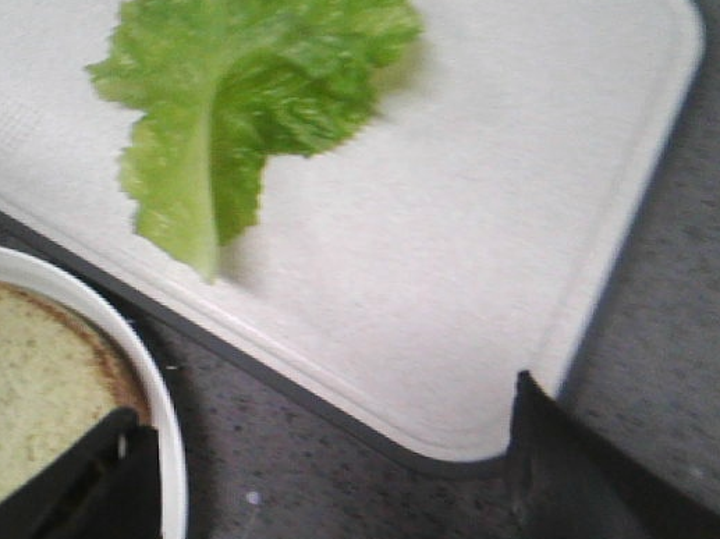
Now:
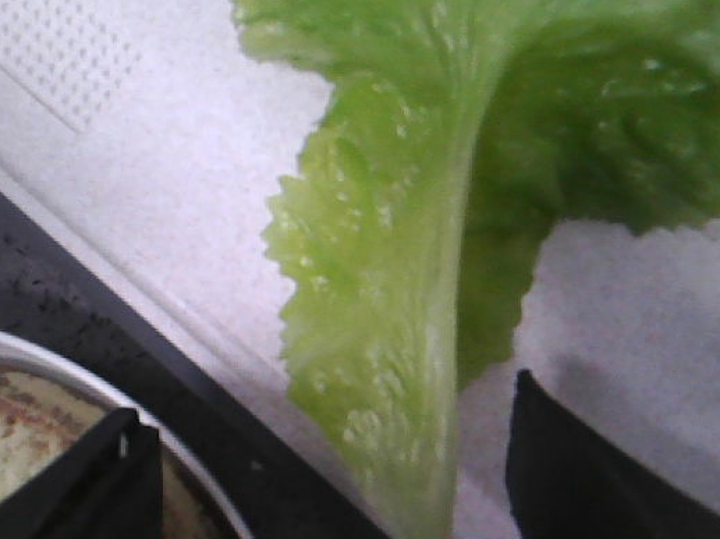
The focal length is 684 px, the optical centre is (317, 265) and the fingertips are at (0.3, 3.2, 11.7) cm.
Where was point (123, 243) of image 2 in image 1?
[38, 205]
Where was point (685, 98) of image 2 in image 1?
[307, 89]
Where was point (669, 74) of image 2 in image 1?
[297, 78]
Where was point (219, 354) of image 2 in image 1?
[99, 253]
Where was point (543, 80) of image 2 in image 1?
[243, 91]
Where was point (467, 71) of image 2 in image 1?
[202, 88]
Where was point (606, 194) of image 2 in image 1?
[287, 141]
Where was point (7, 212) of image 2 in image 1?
out of view
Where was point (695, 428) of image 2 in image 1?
[353, 241]
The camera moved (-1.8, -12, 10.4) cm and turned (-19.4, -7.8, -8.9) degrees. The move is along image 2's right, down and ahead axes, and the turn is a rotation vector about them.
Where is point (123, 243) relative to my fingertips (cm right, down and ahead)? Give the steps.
Same point in image 1: (38, 205)
Lens distortion: small
With the camera's turn undone = (38, 205) rotated by (19.4, 7.8, 8.9) degrees = (151, -76)
Shift in y = -76 - 243 = -319 px
Pixels from centre = -76 - 265 = -341 px
Depth = (focal length * move down - pixels from centre * move ahead) / shift = (684 * (-12) - (-341) * 10.4) / (-319) = (-8208 - (-3546.4)) / (-319) = -4661.6 / (-319) = 14.6 cm
Right of the camera = (x - centre x) * depth / focal length = (123 - 317) * 14.6 / 684 = -4.1 cm
Down from the camera = (y - centre y) * depth / focal length = (243 - 265) * 14.6 / 684 = -0.5 cm
From the fingertips = (right, down, depth) - fingertips = (-4.1, -0.5, 14.6) - (0.3, 3.2, 11.7) = (-4.4, -3.7, 2.9) cm
Between the fingers? no
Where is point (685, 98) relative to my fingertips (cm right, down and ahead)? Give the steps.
Same point in image 1: (307, 89)
Lens distortion: small
With the camera's turn undone = (307, 89) rotated by (19.4, 7.8, 8.9) degrees = (460, -188)
Shift in y = -188 - 98 = -286 px
Pixels from centre = -188 - 265 = -453 px
Depth = (focal length * move down - pixels from centre * move ahead) / shift = (684 * (-12) - (-453) * 10.4) / (-286) = (-8208 - (-4711.2)) / (-286) = -3496.8 / (-286) = 12.2 cm
Right of the camera = (x - centre x) * depth / focal length = (685 - 317) * 12.2 / 684 = 6.6 cm
Down from the camera = (y - centre y) * depth / focal length = (98 - 265) * 12.2 / 684 = -3.0 cm
From the fingertips = (right, down, depth) - fingertips = (6.6, -3.0, 12.2) - (0.3, 3.2, 11.7) = (6.3, -6.2, 0.5) cm
Between the fingers? no
